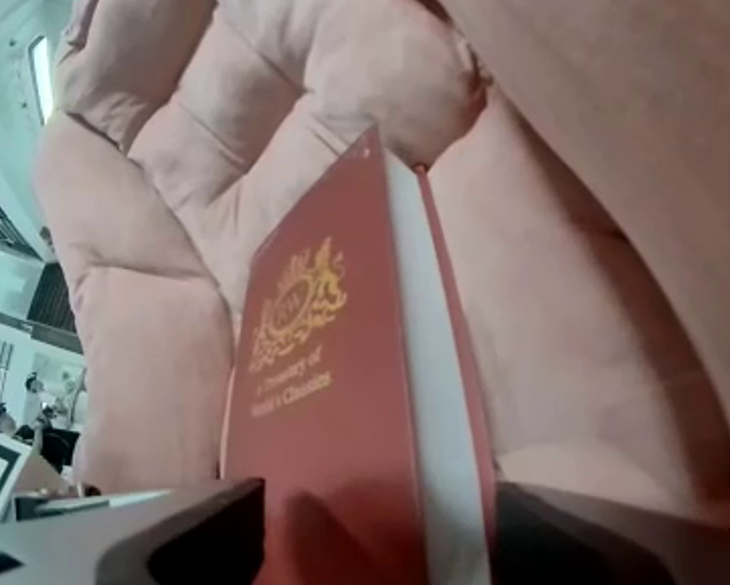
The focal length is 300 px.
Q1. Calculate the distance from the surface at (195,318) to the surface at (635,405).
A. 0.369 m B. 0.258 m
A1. A

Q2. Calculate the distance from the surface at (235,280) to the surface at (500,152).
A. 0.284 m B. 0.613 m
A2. A

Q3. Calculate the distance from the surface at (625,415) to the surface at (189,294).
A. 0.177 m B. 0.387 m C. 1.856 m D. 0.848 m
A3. B

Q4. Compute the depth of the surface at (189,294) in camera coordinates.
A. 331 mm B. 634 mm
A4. A

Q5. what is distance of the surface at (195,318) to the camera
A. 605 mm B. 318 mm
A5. B

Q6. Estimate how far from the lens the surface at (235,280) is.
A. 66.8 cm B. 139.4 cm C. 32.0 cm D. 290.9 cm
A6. C

